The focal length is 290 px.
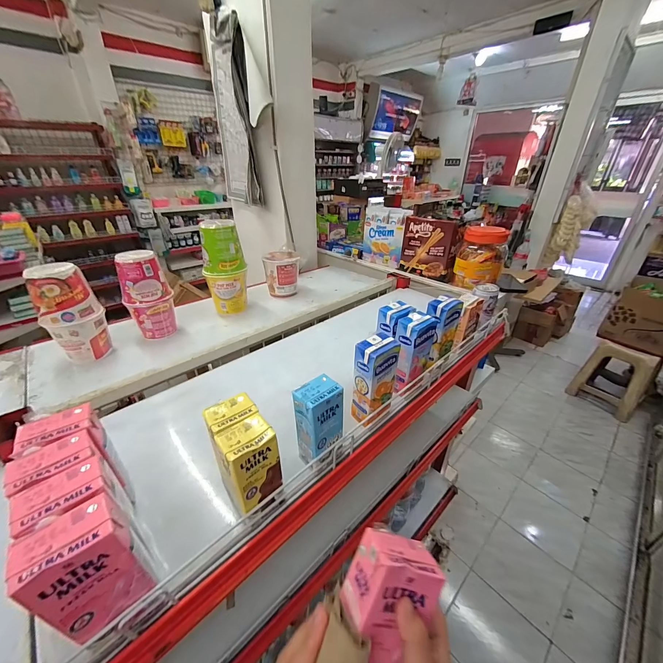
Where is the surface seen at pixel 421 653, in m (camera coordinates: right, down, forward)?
(0.061, 0.217, 0.195)

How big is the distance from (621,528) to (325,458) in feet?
6.231

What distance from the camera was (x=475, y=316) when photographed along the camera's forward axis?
23.26 inches

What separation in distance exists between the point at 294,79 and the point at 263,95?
15.9 cm

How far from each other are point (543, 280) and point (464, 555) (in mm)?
2134

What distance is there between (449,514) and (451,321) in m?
1.374

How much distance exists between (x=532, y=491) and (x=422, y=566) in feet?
5.719

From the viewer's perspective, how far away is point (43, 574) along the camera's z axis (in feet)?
0.598

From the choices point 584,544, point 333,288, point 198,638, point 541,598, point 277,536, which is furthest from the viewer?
point 584,544

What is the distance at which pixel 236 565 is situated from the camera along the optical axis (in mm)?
307

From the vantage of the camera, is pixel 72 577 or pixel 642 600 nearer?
pixel 72 577

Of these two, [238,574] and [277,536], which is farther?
[277,536]

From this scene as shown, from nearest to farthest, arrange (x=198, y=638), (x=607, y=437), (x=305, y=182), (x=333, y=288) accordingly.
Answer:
(x=198, y=638)
(x=333, y=288)
(x=305, y=182)
(x=607, y=437)

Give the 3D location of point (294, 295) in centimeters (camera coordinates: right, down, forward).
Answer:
(-11.0, -10.9, 87.0)

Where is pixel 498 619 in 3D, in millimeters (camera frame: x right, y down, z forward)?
(651, 1122, 1134)

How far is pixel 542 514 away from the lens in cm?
143.2

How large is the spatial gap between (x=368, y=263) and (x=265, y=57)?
0.677m

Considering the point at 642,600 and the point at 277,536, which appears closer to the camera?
the point at 277,536

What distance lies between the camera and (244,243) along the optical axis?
1.308 metres

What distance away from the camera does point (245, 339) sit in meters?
0.603

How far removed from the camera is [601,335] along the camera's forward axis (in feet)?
6.892

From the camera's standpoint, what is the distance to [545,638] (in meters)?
1.064

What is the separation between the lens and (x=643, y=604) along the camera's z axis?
1.032 metres
